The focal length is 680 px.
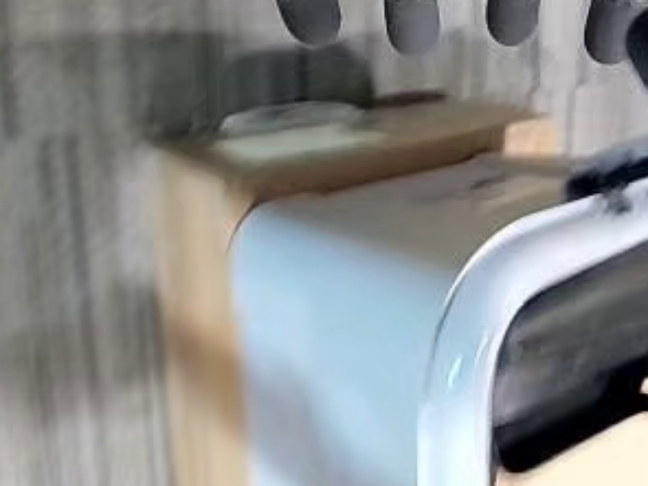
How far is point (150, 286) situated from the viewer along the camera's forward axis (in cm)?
71.6

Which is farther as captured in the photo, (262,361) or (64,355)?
(64,355)

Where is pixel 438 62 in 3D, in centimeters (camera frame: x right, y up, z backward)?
(14.5, 23.1, -85.7)

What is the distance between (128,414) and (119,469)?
0.182 ft

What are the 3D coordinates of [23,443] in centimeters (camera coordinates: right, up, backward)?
(-26.0, -17.5, -69.4)

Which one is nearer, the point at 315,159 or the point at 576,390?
the point at 576,390

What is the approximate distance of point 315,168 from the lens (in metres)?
0.550

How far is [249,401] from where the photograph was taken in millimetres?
537

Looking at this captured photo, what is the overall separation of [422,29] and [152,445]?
66.0 centimetres

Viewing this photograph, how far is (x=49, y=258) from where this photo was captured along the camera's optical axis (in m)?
0.666

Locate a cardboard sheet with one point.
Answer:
(205, 344)

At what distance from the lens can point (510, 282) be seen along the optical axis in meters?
0.323

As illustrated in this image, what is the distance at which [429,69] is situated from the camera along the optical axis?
33.44 inches

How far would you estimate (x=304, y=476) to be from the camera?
0.477 meters

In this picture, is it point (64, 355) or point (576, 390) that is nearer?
point (576, 390)

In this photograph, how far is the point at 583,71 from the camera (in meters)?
1.035

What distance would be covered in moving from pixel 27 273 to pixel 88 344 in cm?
8.8

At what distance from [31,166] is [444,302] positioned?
1.474 feet
